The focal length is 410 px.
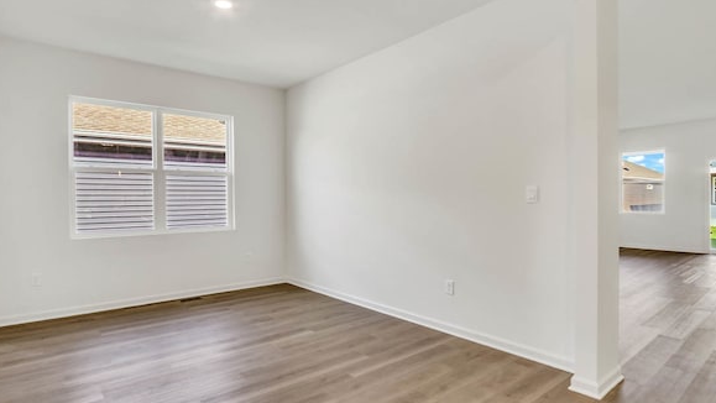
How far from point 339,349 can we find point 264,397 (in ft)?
2.91

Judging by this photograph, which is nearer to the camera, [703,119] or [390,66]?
[390,66]

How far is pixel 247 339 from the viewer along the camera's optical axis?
346cm

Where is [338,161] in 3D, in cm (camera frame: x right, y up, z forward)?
(-24, 47, 485)

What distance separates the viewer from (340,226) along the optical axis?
4.84m

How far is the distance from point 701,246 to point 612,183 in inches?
313

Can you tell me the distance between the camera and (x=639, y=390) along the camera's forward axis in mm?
2555

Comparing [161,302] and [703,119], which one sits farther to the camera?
[703,119]

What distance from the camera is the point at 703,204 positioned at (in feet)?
27.5

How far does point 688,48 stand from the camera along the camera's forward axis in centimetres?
431

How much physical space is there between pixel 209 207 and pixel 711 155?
932 centimetres

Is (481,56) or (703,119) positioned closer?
(481,56)

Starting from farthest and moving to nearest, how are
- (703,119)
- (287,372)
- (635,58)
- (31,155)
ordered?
(703,119)
(635,58)
(31,155)
(287,372)

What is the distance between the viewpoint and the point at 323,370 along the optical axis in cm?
284

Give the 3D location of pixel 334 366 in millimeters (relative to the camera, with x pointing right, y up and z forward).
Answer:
(-169, -1167, 2907)

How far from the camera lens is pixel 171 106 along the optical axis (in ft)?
15.6

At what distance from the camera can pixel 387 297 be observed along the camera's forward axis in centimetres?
421

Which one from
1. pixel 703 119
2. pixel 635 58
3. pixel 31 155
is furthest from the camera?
pixel 703 119

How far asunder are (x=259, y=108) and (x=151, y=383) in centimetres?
374

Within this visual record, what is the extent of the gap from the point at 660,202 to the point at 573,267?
804cm

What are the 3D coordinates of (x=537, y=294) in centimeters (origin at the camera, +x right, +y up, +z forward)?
(129, -67, 300)

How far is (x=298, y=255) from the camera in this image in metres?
5.54

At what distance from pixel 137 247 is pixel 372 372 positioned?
3157mm
